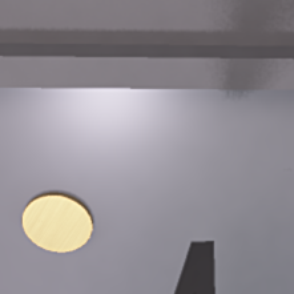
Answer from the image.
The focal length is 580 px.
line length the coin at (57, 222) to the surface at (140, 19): 7 centimetres
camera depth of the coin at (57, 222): 17 centimetres
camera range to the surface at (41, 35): 15 centimetres
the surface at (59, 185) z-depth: 17 centimetres
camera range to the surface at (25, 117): 16 centimetres
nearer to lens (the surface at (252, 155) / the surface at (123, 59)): the surface at (123, 59)
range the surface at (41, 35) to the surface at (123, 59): 2 centimetres
